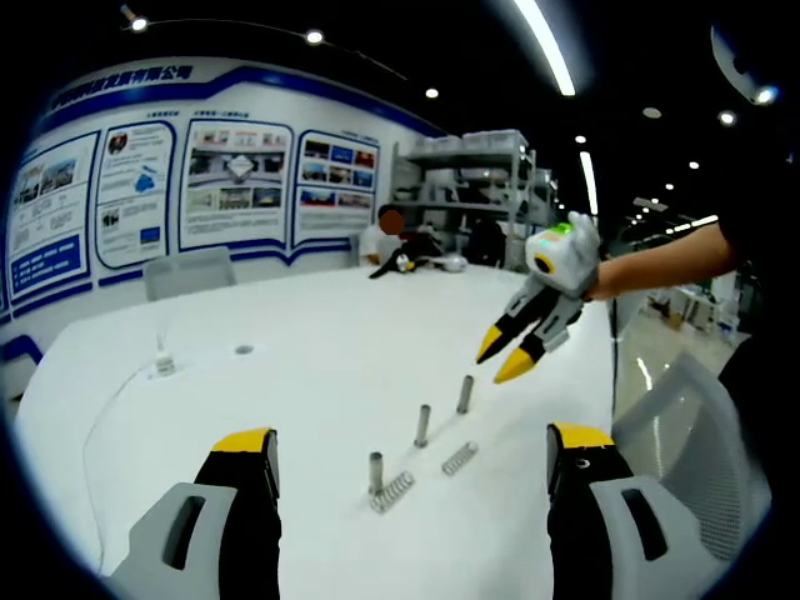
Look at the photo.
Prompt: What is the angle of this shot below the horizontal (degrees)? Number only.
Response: 17

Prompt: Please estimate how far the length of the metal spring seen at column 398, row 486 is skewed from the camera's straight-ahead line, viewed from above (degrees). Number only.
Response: 36

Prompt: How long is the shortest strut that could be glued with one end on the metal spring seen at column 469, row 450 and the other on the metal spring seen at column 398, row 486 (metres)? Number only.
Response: 0.037

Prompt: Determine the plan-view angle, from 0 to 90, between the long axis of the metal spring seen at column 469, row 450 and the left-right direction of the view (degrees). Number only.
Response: 43

